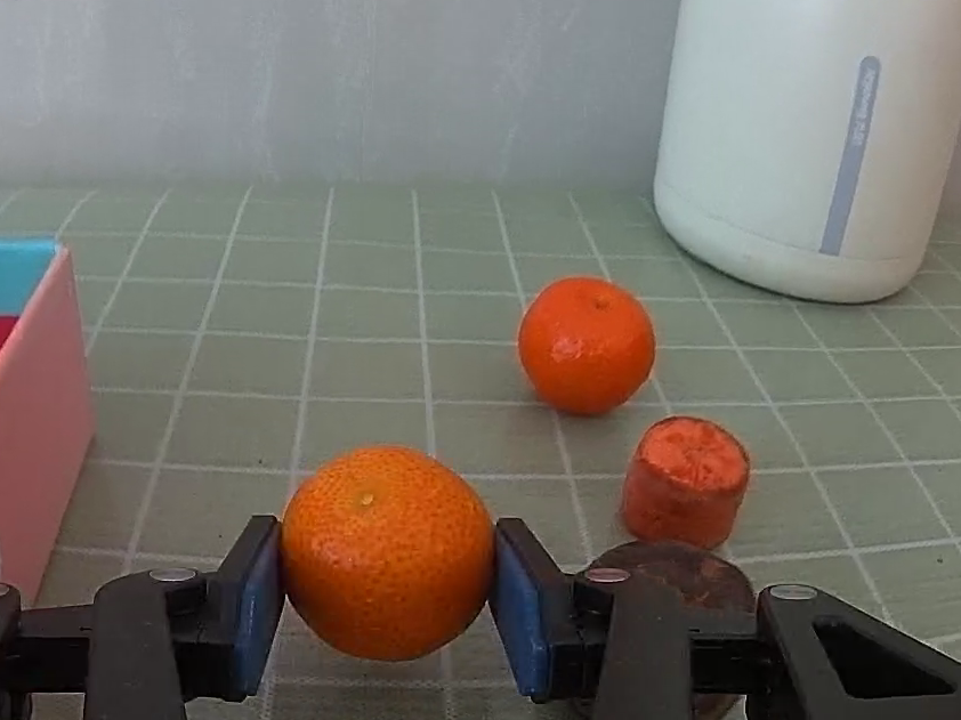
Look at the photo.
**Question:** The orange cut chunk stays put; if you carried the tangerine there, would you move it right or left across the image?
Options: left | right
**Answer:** right

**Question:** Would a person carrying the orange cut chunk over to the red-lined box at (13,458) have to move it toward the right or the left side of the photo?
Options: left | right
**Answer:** left

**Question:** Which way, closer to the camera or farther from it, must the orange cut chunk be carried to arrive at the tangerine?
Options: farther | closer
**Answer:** closer

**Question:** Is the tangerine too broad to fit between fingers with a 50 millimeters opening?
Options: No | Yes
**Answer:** No

